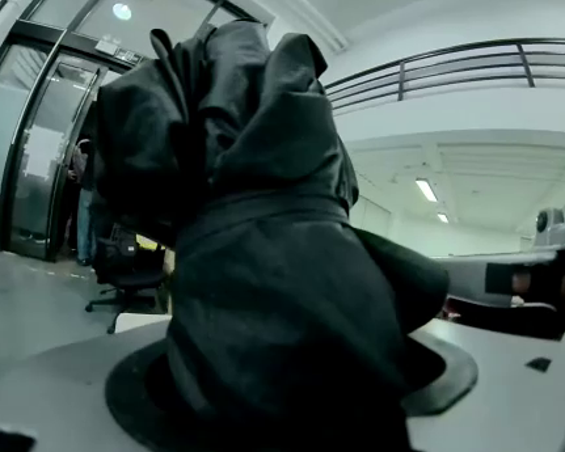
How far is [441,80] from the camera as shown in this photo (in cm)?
150.5

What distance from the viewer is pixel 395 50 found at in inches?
78.24

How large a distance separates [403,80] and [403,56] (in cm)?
58.3

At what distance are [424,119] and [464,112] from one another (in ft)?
1.36

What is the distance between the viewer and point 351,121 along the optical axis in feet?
7.31

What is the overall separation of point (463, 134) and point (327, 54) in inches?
124.13

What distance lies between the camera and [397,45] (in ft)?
6.41

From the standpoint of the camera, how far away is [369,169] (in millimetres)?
3561

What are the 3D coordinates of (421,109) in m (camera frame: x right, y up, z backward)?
(1.432, 1.219, -1.574)

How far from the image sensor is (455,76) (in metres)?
1.37

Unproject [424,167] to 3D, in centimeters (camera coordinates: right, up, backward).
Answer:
(226.5, 94.3, -263.4)

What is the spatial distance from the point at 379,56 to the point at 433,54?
0.90m

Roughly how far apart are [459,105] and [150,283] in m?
3.18

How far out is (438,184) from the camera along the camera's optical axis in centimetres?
306.0

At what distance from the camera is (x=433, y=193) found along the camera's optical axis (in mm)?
2805

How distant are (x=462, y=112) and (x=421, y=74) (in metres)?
0.87

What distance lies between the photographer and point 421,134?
160.1 cm

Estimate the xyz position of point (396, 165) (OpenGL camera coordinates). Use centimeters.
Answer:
(194.0, 103.0, -296.0)
